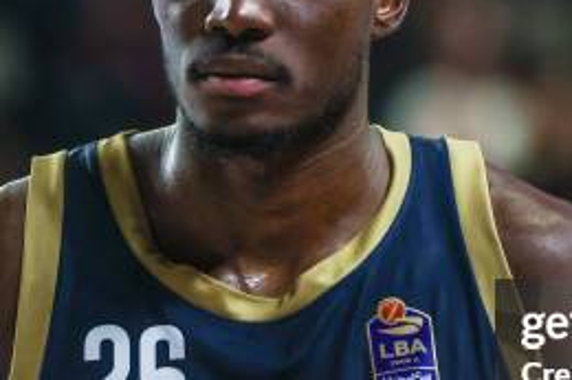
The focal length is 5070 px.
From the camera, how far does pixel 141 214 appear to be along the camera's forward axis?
274 inches

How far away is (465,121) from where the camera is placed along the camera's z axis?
1809 centimetres

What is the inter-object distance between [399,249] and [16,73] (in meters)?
12.6

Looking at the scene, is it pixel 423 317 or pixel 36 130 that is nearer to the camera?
pixel 423 317

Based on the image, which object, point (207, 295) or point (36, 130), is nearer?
point (207, 295)

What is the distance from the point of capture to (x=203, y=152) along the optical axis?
22.4 feet

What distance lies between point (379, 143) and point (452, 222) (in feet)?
0.90

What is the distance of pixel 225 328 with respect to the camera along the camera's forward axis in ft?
22.0

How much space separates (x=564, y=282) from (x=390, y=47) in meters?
11.9

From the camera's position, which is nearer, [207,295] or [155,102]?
[207,295]

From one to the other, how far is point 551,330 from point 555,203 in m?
0.33

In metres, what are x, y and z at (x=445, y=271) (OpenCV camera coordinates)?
(0.21, 0.11, 6.82)

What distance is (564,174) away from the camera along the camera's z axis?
1803cm

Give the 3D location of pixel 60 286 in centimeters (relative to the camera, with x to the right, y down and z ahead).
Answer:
(-30, 13, 676)

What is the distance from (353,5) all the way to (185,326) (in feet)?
1.57

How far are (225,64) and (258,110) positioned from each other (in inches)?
3.9

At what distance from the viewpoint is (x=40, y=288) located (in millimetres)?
6749

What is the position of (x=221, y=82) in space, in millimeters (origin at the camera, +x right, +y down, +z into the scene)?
(-83, -138, 6510)

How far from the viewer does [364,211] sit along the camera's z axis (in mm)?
6991

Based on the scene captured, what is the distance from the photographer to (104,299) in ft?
22.2

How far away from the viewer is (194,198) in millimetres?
6945
